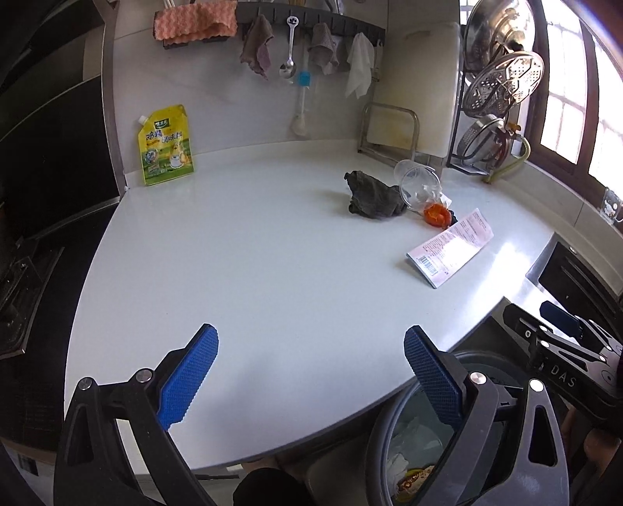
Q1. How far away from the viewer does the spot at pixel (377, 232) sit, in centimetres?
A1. 32

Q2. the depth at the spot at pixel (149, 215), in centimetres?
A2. 33

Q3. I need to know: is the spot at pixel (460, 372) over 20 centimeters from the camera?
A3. no

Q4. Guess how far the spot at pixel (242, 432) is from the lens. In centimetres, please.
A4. 12

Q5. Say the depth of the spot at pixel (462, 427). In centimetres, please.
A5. 4

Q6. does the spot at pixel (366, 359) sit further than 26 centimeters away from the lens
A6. no

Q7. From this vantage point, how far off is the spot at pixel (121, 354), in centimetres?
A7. 15

